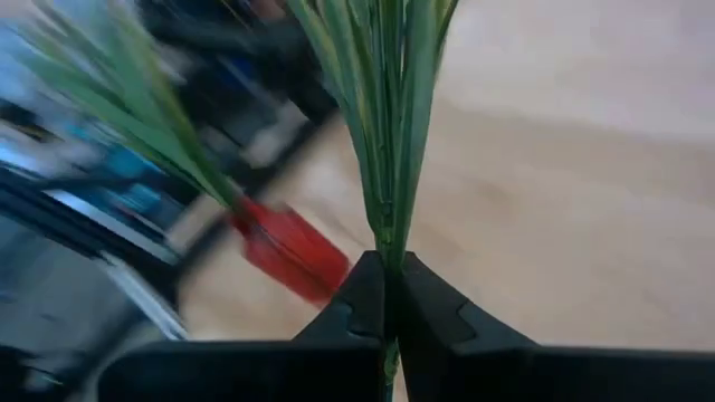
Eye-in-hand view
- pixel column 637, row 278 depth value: 21 cm
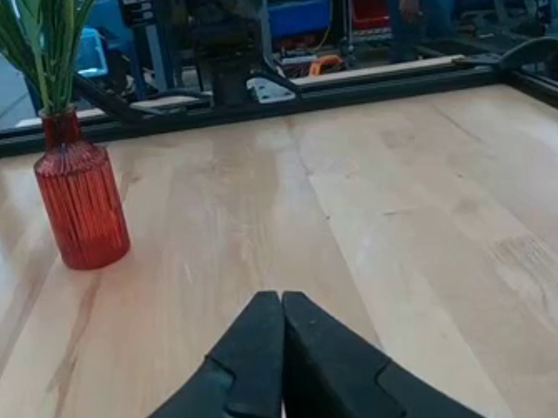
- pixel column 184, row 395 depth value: 6 cm
